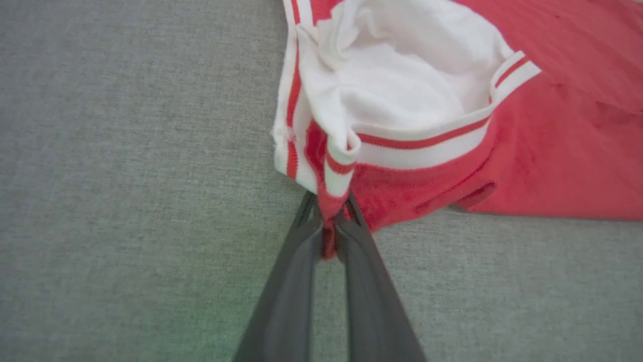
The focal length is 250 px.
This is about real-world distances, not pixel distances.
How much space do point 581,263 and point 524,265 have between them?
35 mm

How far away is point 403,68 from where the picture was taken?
118 millimetres

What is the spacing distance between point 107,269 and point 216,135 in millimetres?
69

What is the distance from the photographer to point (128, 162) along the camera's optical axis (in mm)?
106

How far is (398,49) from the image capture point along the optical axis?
122 mm

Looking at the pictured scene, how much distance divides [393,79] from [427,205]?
60 mm

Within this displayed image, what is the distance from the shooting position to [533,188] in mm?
120

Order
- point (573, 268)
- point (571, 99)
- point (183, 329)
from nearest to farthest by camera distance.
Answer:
point (183, 329) < point (573, 268) < point (571, 99)

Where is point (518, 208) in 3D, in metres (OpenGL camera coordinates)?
(0.096, -0.018, -0.115)

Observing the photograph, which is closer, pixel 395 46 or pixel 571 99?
pixel 395 46

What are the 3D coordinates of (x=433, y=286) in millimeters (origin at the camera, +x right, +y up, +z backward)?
(48, -49, -103)

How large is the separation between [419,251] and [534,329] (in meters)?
0.063

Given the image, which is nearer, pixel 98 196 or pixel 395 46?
pixel 98 196

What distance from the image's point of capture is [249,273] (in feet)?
0.321

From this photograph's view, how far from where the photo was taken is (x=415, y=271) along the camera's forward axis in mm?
104

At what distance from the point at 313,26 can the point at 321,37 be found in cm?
1.6

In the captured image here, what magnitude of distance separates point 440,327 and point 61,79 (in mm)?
212

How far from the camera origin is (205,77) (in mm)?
123

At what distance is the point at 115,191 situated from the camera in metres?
0.102

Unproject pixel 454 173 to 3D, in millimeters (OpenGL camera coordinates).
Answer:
(61, -1, -110)

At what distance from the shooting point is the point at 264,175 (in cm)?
11.0

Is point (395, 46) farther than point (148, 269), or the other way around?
point (395, 46)

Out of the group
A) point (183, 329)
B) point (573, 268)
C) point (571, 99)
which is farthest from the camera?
point (571, 99)
